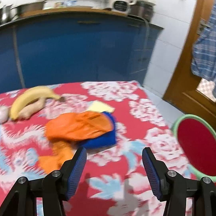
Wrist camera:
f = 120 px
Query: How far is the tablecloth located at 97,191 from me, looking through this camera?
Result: roughly 0.168 m
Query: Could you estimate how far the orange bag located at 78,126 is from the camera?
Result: roughly 0.208 m
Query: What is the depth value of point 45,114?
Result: roughly 0.280 m
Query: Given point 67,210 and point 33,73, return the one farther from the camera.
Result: point 33,73
